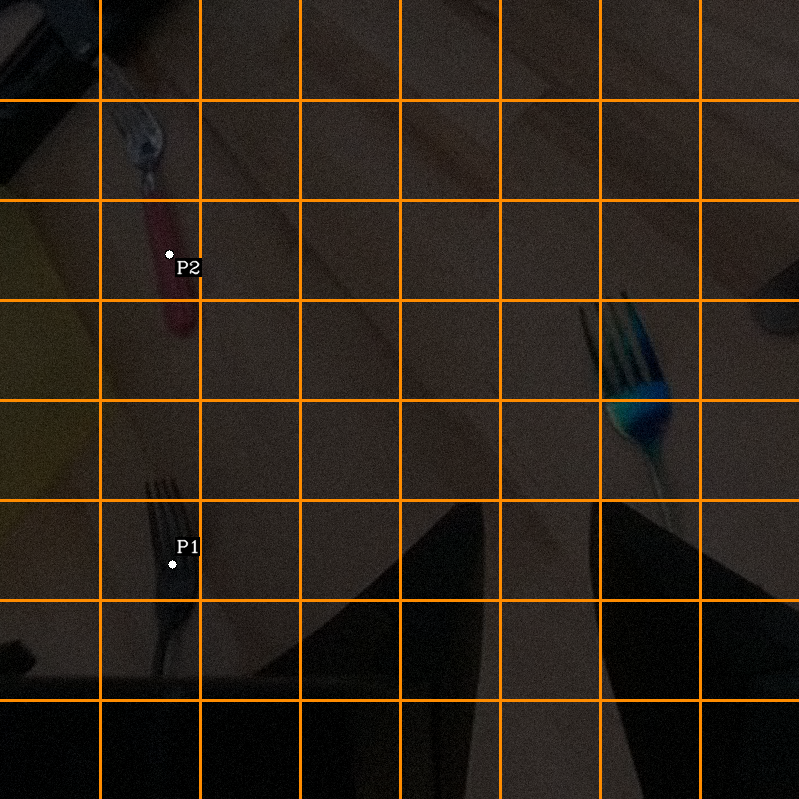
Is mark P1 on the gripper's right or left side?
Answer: Left.
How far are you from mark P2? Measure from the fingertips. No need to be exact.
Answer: About 14 in.
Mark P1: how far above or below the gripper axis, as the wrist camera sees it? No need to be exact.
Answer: Down 5 in.
